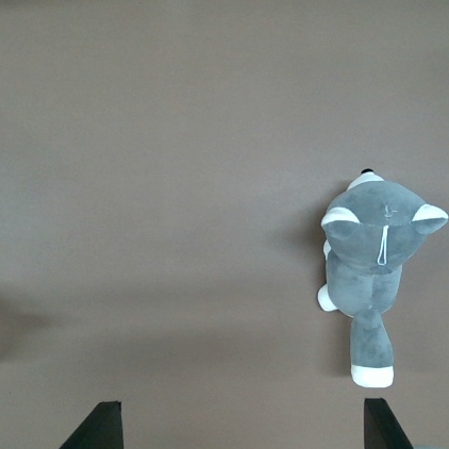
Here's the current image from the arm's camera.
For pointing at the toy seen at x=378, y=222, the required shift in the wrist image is up.
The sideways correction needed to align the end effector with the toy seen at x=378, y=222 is 0.131 m to the right.
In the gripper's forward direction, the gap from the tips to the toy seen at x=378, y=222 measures 0.295 m.
